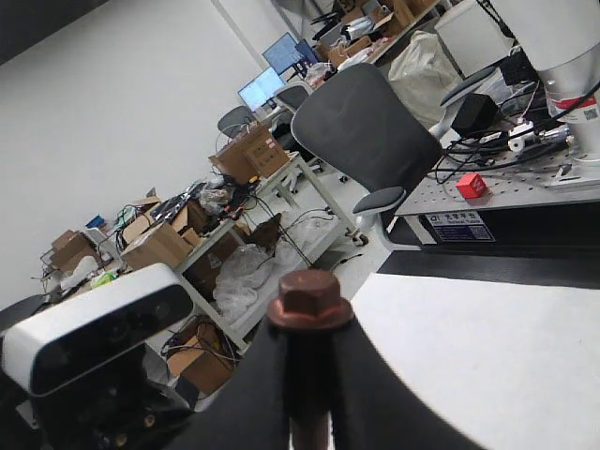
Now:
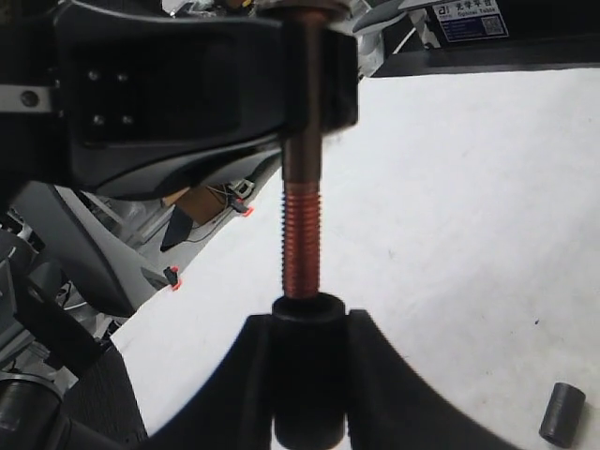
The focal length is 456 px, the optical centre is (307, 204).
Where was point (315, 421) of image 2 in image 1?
moved
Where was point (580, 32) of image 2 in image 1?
[556, 246]
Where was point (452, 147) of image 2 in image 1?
[463, 358]
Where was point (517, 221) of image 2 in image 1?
[535, 446]
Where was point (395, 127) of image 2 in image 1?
[408, 330]
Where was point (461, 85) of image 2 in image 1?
[462, 292]
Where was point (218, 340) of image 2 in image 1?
out of view
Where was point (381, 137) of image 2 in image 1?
[396, 339]
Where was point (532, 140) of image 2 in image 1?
[534, 357]
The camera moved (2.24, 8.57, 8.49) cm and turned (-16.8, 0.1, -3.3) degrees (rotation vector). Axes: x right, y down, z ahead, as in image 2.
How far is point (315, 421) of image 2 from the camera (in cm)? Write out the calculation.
Match in image 1: it moved, so can't triangulate
Depth ≈ 10.0 cm
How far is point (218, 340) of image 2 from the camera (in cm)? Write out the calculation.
Match in image 1: out of view, so can't triangulate
Depth ≈ 50.5 cm
